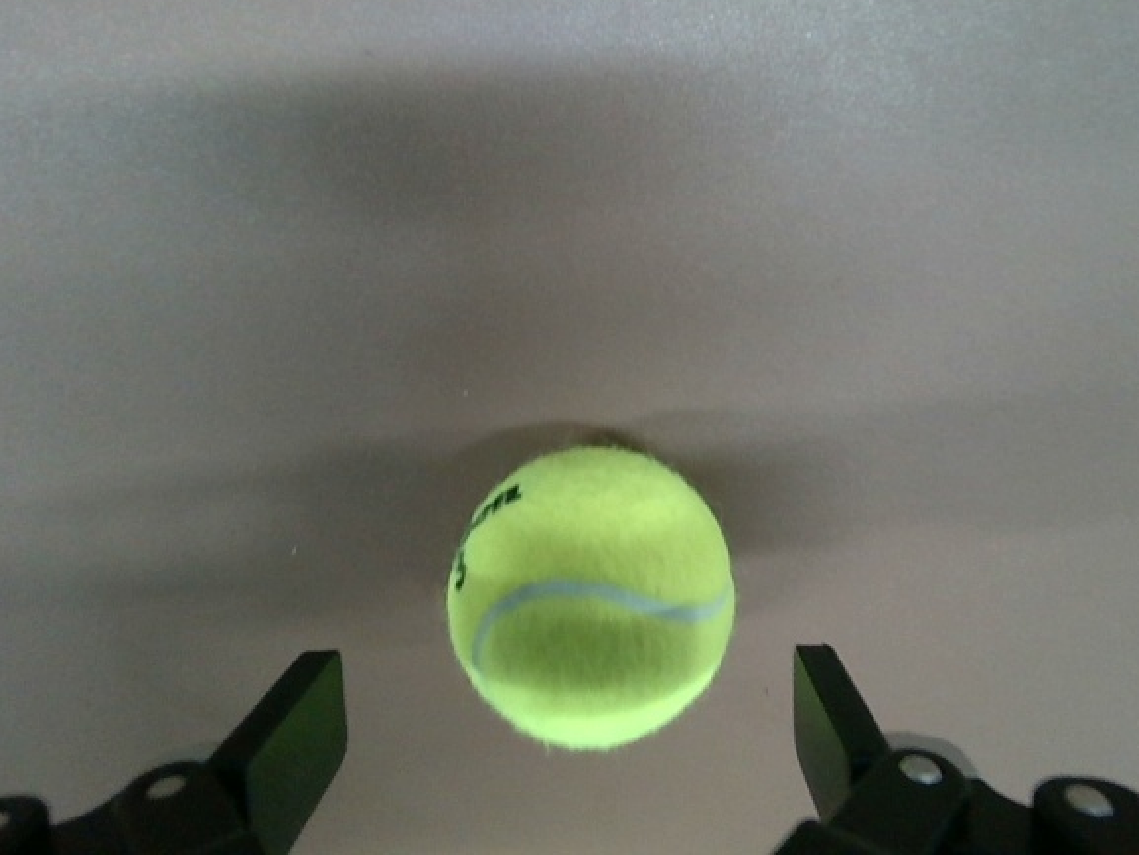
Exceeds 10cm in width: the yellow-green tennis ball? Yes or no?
No.
